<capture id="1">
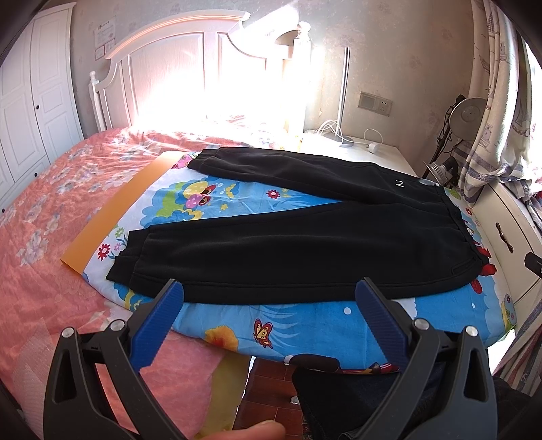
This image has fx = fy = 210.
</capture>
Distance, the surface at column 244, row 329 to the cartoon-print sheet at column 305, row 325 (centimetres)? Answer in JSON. {"result_cm": 8.9}
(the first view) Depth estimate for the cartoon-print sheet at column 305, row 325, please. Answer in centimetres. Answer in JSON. {"result_cm": 27.8}
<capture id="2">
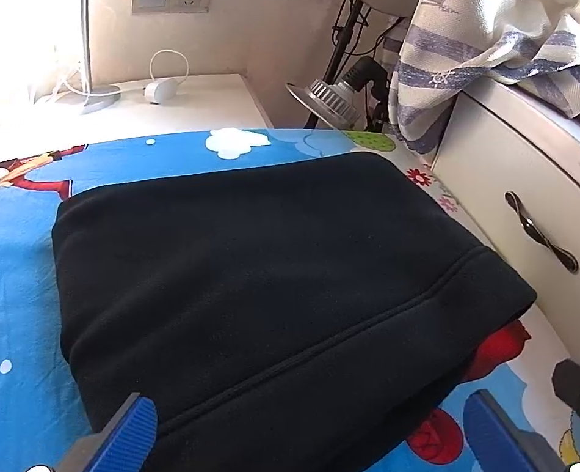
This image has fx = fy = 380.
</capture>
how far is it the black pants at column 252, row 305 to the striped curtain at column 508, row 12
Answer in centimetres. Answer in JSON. {"result_cm": 49.7}
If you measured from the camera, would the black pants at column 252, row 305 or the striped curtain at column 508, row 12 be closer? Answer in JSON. {"result": "black pants"}
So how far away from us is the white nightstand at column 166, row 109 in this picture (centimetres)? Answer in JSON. {"result_cm": 64.3}
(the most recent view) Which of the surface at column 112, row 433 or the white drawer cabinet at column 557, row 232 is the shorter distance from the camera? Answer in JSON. {"result": "surface at column 112, row 433"}
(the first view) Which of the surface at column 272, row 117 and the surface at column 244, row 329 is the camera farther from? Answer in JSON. {"result": "surface at column 272, row 117"}
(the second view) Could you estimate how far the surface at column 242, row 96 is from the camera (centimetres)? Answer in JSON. {"result_cm": 72.3}
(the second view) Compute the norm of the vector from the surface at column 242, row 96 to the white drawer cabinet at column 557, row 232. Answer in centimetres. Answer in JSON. {"result_cm": 61.2}
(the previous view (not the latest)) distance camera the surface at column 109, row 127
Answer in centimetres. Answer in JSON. {"result_cm": 110.9}
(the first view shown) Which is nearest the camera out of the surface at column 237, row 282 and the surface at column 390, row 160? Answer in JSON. {"result": "surface at column 237, row 282"}
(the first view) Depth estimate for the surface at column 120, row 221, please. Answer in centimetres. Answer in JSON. {"result_cm": 42.1}
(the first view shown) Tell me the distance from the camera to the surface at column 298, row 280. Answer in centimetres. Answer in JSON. {"result_cm": 32.5}
